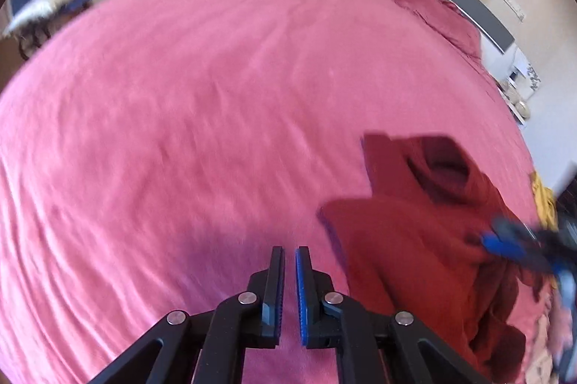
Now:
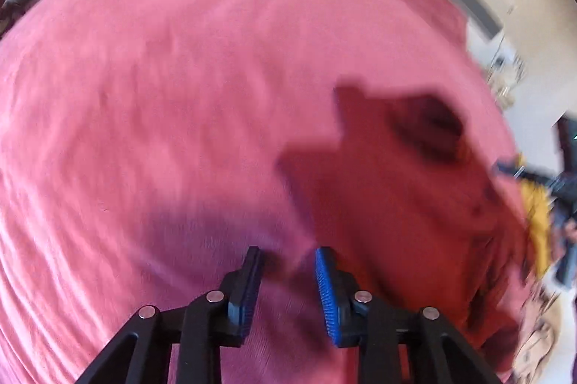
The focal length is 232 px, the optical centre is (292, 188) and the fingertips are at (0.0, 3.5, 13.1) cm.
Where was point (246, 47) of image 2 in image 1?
[286, 104]
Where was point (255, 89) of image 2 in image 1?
[297, 146]
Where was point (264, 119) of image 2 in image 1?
[307, 173]
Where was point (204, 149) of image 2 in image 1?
[262, 203]
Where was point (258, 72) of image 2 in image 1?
[298, 129]
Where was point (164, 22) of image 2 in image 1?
[208, 75]
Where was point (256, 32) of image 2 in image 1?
[293, 86]
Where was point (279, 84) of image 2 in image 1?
[317, 141]
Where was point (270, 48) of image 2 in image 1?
[306, 104]
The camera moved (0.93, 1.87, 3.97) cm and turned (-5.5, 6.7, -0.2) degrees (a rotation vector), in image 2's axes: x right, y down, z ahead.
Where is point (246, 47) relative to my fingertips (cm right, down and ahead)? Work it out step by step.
Match in image 1: (286, 104)
Lens distortion: too large to triangulate
Depth by eye ≈ 18.1 cm
Right of the camera ≈ -4.2 cm
Down from the camera ≈ -12.9 cm
Offset = (right, down, depth) - fingertips = (-4.2, -12.9, 18.1) - (0.0, 3.5, 13.1) = (-4.2, -16.4, 5.0) cm
Is that point where the fingertips would close? no
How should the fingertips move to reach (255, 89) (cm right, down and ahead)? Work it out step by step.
Match in image 1: (297, 146)
Lens distortion: too large to triangulate
Depth by eye ≈ 16.6 cm
Right of the camera ≈ -2.9 cm
Down from the camera ≈ -7.6 cm
Offset = (right, down, depth) - fingertips = (-2.9, -7.6, 16.6) - (0.0, 3.5, 13.1) = (-2.9, -11.1, 3.5) cm
Is that point where the fingertips would close? no
